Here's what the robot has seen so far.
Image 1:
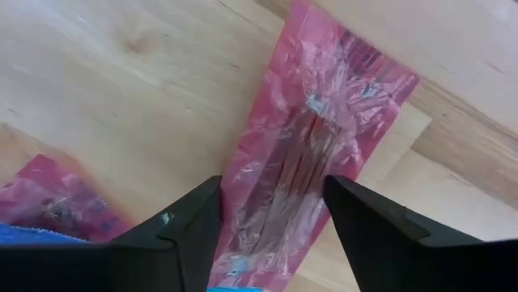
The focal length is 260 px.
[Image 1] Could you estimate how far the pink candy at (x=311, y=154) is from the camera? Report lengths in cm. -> 10 cm.
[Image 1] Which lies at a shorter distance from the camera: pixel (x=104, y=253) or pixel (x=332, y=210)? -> Pixel (x=104, y=253).
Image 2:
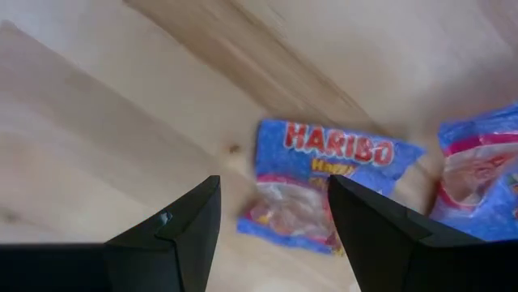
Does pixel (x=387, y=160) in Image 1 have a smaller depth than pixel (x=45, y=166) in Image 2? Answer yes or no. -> Yes.
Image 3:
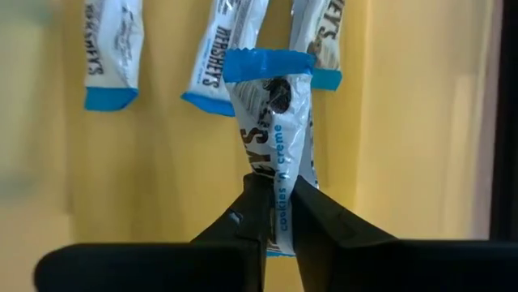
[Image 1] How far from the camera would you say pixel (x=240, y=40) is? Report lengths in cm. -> 9 cm.
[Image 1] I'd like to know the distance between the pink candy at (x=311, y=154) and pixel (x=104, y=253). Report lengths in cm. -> 8 cm.
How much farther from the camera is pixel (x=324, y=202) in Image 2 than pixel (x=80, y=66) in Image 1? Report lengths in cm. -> 4 cm.
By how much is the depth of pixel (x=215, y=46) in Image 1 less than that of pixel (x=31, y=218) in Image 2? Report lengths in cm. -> 5 cm.
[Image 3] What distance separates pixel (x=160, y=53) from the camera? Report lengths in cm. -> 14 cm.
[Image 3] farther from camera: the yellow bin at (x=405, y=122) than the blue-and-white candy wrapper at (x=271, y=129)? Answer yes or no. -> Yes.
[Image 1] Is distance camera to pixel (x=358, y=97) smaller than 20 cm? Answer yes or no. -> Yes.
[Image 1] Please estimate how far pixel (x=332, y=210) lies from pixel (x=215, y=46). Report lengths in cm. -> 7 cm.
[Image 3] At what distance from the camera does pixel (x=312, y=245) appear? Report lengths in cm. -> 7 cm.
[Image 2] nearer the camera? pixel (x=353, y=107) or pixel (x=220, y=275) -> Pixel (x=353, y=107).
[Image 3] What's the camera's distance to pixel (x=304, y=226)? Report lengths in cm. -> 8 cm.
